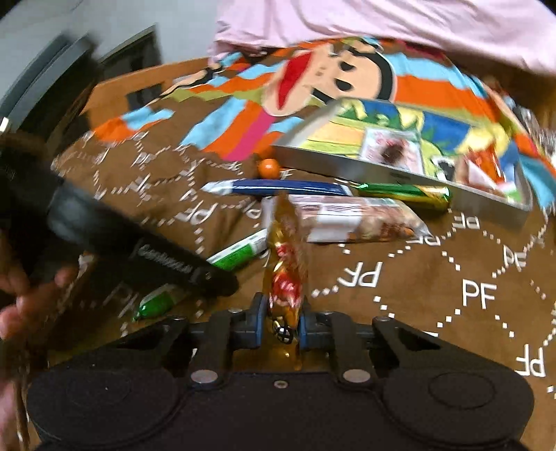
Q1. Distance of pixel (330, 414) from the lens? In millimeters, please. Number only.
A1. 44

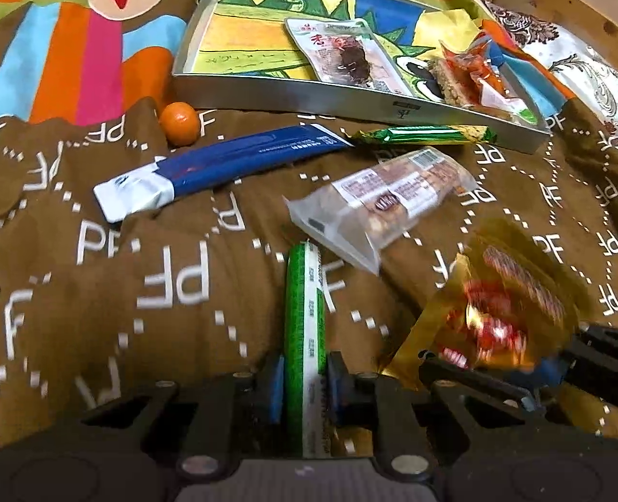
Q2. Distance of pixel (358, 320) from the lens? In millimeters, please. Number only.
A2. 175

